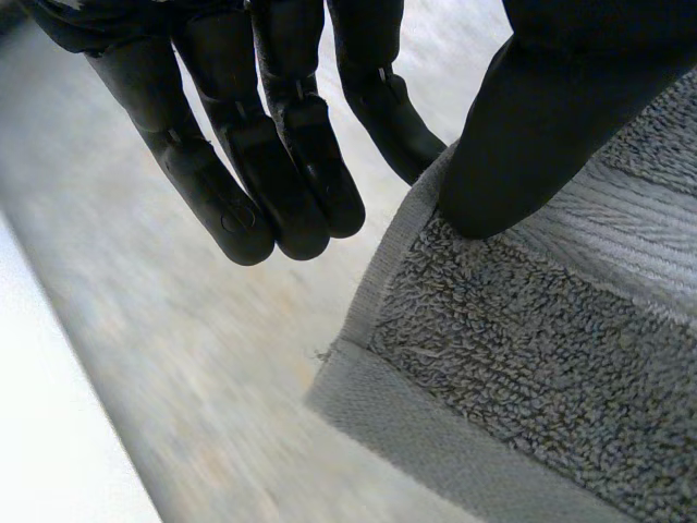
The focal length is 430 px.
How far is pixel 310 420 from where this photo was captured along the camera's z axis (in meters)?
0.481

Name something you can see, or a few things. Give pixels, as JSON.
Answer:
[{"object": "grey towel", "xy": [545, 392]}]

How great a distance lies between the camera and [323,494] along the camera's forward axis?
0.455 m
